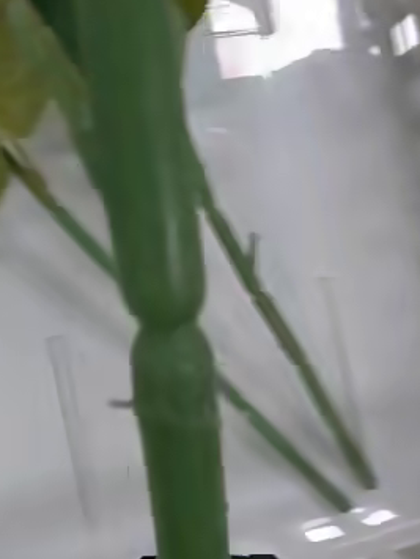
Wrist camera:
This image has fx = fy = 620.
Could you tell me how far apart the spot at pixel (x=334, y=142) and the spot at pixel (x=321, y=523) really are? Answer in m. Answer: 0.154
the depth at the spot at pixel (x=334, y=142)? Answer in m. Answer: 0.257
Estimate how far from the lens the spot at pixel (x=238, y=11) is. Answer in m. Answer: 0.252
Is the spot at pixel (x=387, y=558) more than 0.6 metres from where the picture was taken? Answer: no
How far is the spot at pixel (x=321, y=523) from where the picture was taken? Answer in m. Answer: 0.245
